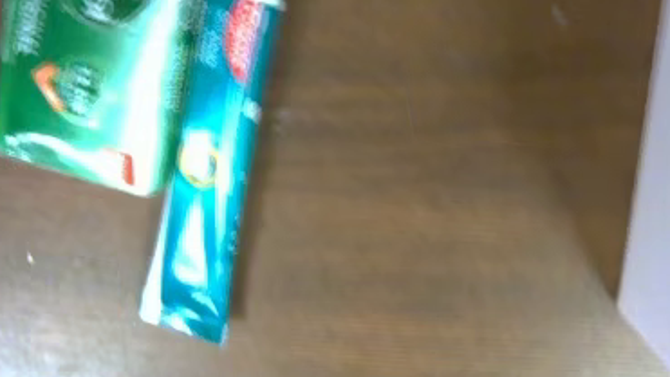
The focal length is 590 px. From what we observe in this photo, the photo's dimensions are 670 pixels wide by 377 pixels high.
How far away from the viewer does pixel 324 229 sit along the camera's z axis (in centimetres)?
22.1

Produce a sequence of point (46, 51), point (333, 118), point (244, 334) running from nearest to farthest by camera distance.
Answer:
point (46, 51)
point (333, 118)
point (244, 334)

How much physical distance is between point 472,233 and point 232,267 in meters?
0.090

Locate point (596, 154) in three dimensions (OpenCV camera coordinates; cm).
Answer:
(9.4, -1.2, 20.2)

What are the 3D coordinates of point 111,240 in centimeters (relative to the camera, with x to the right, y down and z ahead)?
(-8.4, 2.0, 23.3)

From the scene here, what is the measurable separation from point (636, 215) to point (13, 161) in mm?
229

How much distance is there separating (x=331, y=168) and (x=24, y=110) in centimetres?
9.7

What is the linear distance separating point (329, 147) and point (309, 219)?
0.028 meters

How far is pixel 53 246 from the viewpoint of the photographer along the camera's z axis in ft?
0.775

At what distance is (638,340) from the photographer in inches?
8.33

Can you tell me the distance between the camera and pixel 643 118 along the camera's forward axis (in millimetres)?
197

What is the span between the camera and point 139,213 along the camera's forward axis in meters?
0.229

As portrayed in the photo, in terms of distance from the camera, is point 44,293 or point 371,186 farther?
point 44,293

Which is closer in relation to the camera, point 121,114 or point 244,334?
point 121,114

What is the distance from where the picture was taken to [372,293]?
22.3 centimetres

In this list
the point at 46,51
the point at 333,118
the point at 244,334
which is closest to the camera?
the point at 46,51

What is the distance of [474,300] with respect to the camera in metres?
0.218

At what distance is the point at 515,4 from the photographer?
0.646 feet

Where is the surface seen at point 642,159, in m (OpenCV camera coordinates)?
(0.110, -0.011, 0.199)

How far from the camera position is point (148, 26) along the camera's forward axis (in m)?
0.185

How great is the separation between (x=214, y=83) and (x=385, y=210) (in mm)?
73

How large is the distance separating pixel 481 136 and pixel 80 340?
176mm

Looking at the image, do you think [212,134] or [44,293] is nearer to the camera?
[212,134]
